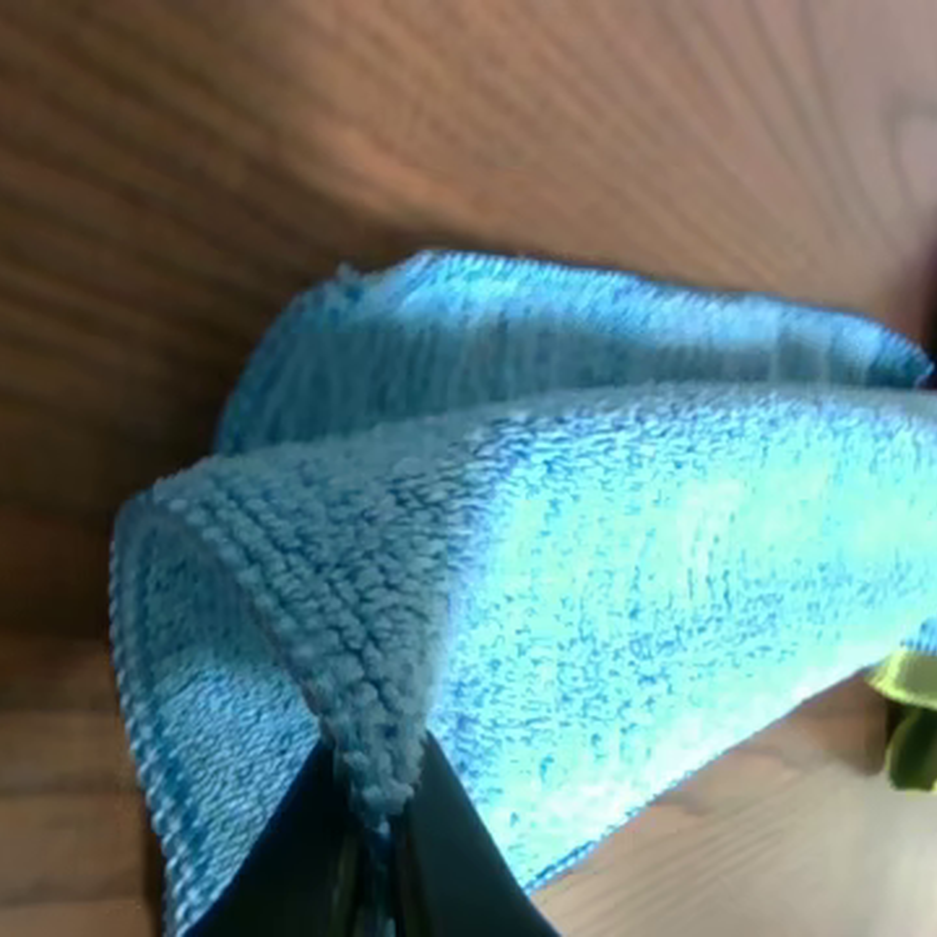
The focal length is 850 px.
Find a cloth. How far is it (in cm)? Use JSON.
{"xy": [516, 547], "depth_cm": 12.1}
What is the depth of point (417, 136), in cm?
13.2
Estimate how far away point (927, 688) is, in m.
0.371
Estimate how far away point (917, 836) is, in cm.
59.9
